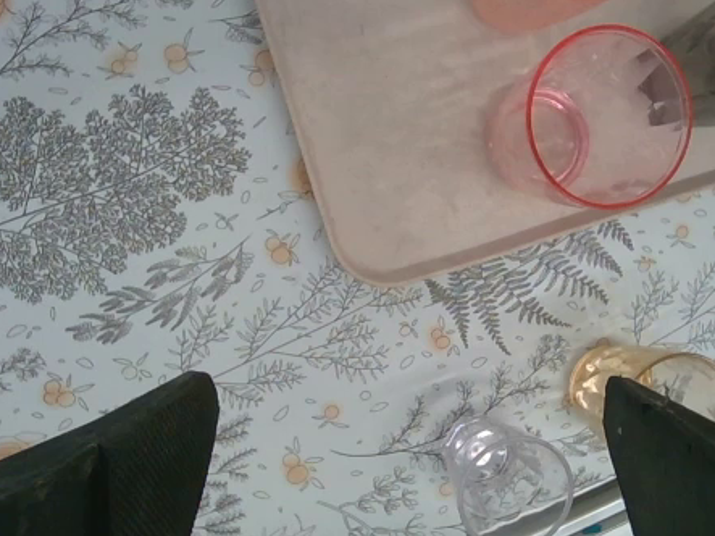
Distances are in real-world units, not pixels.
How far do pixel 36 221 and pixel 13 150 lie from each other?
0.04 metres

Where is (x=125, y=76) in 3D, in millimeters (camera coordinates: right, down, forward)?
(-123, -102, 352)

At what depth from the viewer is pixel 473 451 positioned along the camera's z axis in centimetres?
36.9

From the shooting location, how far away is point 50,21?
0.35 meters

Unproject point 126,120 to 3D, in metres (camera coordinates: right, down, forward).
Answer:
(-0.123, -0.079, 0.354)

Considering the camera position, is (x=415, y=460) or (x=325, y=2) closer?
(x=325, y=2)

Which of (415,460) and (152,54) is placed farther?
(415,460)

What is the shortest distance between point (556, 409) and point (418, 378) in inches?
3.68

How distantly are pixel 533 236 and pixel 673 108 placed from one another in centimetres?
10.9

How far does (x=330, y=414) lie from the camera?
37.6 centimetres

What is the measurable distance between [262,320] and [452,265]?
116 millimetres

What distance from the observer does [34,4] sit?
34.5cm

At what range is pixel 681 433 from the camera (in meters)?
0.10

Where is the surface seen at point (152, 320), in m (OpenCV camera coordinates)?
(-0.114, 0.030, 0.361)

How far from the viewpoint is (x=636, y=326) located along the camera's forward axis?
39.7 centimetres

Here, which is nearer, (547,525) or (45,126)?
(45,126)

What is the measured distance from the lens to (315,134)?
14.29 inches

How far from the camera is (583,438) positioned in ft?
1.30

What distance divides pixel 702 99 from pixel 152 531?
34.9 cm

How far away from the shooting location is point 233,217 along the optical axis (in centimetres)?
36.3

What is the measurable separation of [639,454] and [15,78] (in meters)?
0.35
